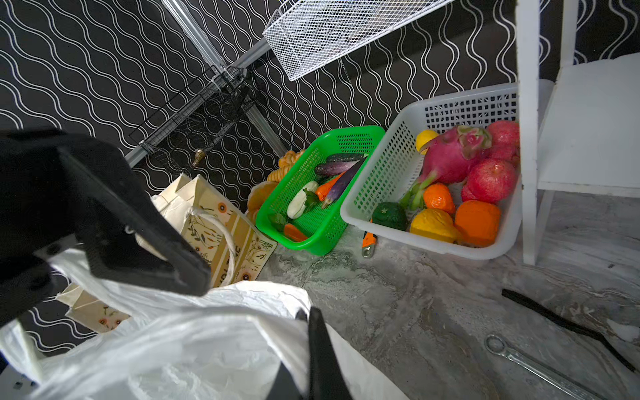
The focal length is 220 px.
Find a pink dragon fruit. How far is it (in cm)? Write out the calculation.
Location: (454, 154)
Opposite edges: (428, 142), (453, 182)
Size in pixels = √((453 − 428)² + (182 − 142)²) = 47 px
Physical size ≈ 8.0 cm
Depth = focal length × physical size ÷ size in pixels = 220 × 8.0 ÷ 47 = 37.4 cm
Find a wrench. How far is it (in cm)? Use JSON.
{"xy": [496, 345], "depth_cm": 28.5}
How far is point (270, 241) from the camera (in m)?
0.668
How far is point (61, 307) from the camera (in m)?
0.538
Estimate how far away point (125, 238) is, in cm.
12.0
